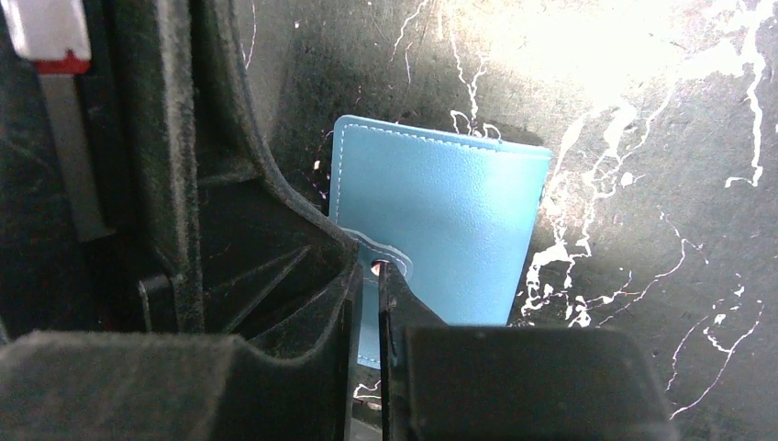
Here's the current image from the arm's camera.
right of the claw: the blue cover at (436, 192)? Reply YES or NO.
YES

